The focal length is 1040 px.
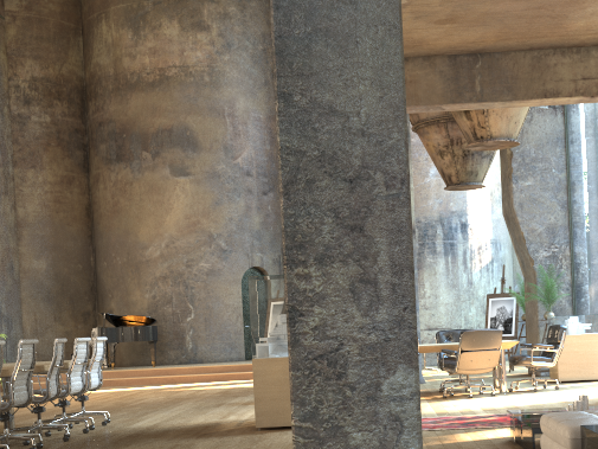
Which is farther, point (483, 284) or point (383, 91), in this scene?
point (483, 284)

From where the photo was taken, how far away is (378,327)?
140 inches

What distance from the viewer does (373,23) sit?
3.65m

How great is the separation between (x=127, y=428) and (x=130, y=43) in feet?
52.1

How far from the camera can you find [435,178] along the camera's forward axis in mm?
24799

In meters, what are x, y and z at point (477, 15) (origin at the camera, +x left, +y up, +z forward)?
(-1.69, 1.94, 10.05)

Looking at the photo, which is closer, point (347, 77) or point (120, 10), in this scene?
point (347, 77)

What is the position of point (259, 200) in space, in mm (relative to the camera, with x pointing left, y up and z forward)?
(948, 552, 25836)

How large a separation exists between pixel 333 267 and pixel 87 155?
24345 mm

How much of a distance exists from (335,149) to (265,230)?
22271 millimetres

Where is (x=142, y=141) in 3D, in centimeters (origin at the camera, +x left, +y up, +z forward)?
(371, 193, 2542)

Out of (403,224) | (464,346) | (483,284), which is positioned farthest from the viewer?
(483,284)

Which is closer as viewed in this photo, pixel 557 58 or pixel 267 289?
pixel 557 58

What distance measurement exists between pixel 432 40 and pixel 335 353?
7.74 metres

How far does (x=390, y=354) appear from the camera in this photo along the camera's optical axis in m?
3.53

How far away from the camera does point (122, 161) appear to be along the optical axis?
25.7m

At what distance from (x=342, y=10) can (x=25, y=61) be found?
23.7 m

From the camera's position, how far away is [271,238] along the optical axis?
85.3 feet

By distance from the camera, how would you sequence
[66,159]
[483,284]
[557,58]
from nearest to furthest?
[557,58], [483,284], [66,159]

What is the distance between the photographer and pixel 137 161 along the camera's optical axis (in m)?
25.4

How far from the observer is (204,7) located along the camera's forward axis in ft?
84.3

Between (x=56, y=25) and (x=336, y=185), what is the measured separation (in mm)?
24487

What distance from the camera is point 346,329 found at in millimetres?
3550
